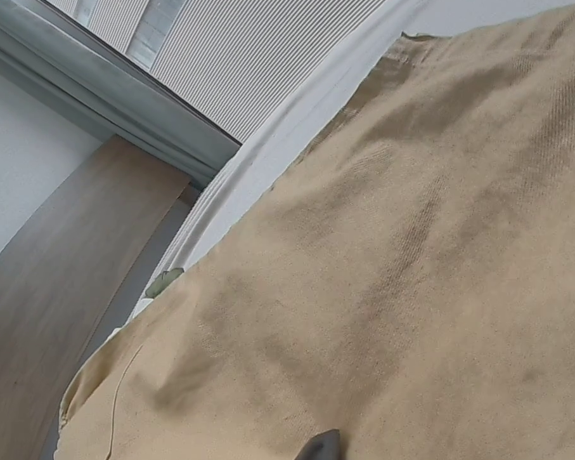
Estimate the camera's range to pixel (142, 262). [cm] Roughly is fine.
116 cm
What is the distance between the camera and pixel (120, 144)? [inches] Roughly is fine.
53 in
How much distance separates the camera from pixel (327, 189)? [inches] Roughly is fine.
8 in
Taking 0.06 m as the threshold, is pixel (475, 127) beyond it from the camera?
yes
